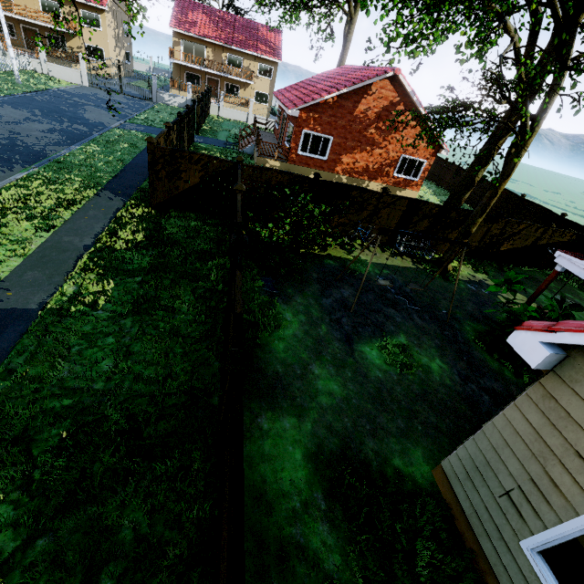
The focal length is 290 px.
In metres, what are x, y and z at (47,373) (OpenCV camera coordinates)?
(-4.53, 1.51, 5.41)

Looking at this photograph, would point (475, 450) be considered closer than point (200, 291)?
Yes

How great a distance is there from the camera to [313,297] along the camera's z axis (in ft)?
29.7

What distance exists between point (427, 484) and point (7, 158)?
1856cm

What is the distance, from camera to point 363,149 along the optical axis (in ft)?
62.8

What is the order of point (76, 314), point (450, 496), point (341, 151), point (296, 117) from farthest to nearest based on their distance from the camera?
point (341, 151) → point (296, 117) → point (76, 314) → point (450, 496)

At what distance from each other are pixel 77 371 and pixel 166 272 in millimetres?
3623

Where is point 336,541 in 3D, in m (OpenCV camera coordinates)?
(0.66, 3.70, 4.32)

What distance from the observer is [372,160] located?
19.7 meters

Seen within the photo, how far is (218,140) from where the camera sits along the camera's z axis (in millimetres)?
22656

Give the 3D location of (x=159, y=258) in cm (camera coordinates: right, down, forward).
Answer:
(-406, -102, 892)

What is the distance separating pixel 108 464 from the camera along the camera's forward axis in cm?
444

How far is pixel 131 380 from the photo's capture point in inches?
220

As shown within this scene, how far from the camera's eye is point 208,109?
99.9 feet

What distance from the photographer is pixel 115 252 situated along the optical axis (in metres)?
8.57

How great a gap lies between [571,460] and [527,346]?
4.47 feet

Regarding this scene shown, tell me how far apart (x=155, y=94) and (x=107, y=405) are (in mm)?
35394

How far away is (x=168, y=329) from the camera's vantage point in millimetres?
6809

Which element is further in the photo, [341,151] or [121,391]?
[341,151]

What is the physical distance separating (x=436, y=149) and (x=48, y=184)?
855 inches

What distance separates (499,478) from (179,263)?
342 inches

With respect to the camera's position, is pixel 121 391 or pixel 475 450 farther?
pixel 121 391

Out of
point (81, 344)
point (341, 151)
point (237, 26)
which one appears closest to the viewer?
point (81, 344)
